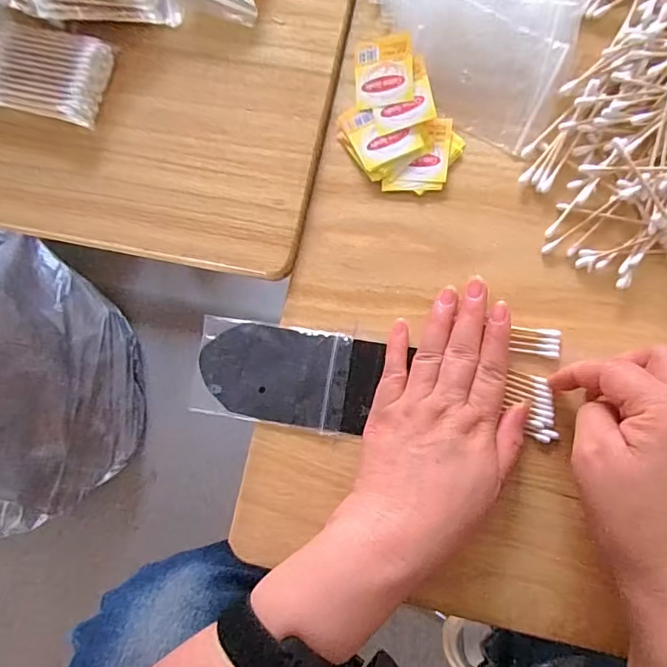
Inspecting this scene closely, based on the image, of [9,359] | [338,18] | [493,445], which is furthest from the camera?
[9,359]

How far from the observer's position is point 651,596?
0.204m

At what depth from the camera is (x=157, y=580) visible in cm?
32.9

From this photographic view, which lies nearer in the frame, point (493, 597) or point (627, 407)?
point (627, 407)

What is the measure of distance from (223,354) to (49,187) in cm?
17.3

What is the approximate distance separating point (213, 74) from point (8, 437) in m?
0.627

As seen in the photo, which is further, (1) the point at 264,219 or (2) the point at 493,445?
(1) the point at 264,219

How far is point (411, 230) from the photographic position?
328mm

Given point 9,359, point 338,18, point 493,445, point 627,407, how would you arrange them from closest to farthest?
point 627,407 < point 493,445 < point 338,18 < point 9,359

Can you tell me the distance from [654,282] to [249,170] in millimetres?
268

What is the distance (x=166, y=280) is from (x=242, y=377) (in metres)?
0.639

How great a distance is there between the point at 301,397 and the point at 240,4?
0.869 ft

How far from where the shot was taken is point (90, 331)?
0.848m

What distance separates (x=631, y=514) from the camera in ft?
0.689

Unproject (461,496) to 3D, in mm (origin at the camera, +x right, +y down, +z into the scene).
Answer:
(68, 86, 249)

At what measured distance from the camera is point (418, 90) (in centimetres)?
32.7

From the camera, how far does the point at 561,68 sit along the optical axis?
1.020ft

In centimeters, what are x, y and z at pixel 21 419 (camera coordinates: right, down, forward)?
(-43.7, 12.7, 76.6)

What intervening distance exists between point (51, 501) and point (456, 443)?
760 mm

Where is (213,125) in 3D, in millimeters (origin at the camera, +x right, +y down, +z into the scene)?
(-76, -135, 360)

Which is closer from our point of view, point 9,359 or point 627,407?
point 627,407

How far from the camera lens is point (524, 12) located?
0.316m

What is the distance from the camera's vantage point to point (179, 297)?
3.028ft
